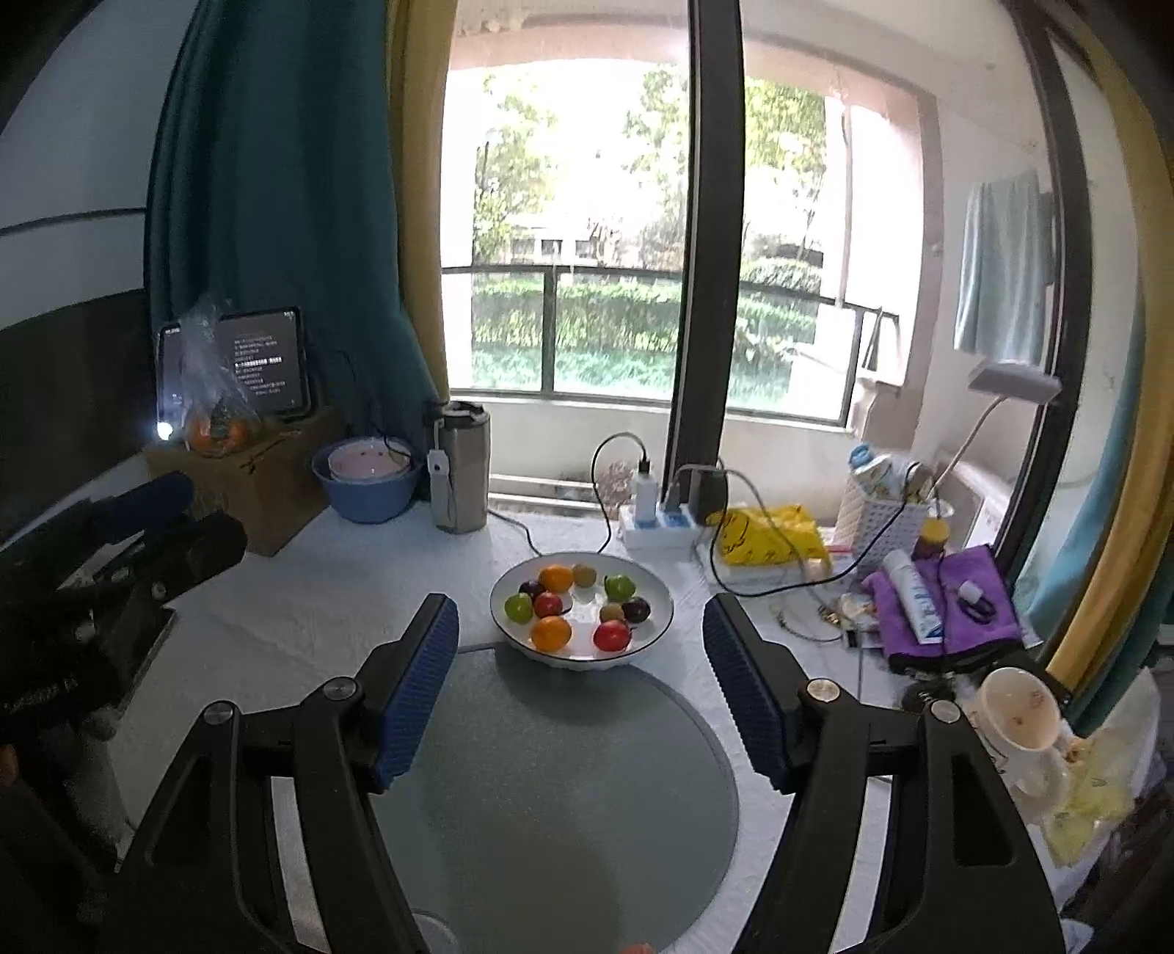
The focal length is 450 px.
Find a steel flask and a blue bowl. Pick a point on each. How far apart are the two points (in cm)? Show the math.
Steel flask: at (461, 467), depth ≈ 54.3 cm
Blue bowl: at (367, 485), depth ≈ 52.7 cm
Difference across the image ≈ 12.3 cm
Depth difference = 54.3 − 52.7 = 1.6 cm
Total distance = √(difference across the image² + depth difference²) = √(12.3² + 1.6²) = 12.4 cm
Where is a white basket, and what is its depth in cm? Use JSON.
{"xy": [888, 514], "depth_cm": 44.3}
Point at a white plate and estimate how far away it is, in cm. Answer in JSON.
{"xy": [657, 624], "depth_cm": 41.3}
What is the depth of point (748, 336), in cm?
196.6
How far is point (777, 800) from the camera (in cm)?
24.6
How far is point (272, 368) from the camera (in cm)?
54.0
